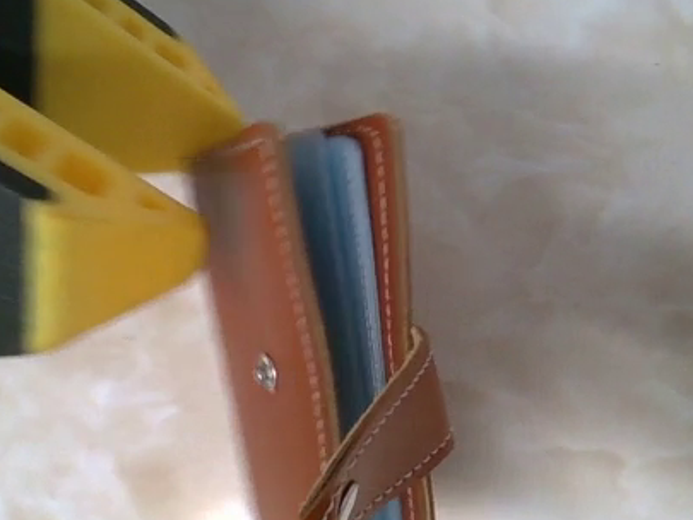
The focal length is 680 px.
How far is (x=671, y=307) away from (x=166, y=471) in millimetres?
163

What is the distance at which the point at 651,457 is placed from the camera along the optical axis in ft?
0.54

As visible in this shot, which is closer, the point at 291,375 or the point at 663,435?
the point at 291,375

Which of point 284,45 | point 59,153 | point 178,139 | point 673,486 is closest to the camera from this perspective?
point 59,153

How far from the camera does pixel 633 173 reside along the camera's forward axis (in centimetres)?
18.0

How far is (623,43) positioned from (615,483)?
11.6 centimetres

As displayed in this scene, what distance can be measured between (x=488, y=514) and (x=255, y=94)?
0.15m

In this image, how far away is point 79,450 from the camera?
9.45 inches

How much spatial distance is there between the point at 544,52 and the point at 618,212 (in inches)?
2.03

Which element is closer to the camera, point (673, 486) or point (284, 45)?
point (673, 486)

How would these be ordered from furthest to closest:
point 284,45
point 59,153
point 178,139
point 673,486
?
point 284,45
point 178,139
point 673,486
point 59,153

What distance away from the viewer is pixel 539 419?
0.578 feet

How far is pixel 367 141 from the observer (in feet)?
0.42

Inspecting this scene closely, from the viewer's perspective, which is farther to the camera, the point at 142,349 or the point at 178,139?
the point at 142,349

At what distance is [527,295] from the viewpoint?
0.605ft

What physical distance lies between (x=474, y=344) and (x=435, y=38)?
0.309 ft

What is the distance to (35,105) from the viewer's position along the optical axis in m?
0.18

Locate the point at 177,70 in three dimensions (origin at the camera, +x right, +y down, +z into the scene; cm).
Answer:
(-4.4, -4.9, 17.8)

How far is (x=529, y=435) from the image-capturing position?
176mm

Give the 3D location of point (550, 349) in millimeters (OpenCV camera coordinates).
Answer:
(54, 24, 179)

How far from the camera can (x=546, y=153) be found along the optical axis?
19.0cm

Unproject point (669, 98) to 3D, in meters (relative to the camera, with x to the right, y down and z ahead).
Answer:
(0.083, -0.041, 0.180)

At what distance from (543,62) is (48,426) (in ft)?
0.70
